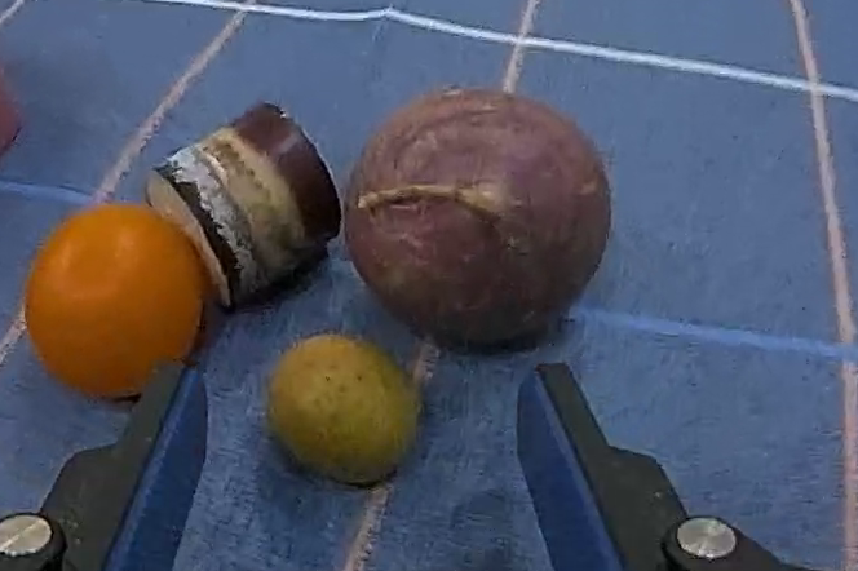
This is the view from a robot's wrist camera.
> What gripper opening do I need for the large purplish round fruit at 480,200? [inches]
Somewhere near 1.9 in.
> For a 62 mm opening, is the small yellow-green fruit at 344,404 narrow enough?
yes
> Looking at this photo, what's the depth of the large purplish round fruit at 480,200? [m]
The depth is 0.127 m.
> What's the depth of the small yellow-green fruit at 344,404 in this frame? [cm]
Around 12.9 cm.
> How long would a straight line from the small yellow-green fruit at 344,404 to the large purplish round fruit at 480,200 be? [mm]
About 41 mm.
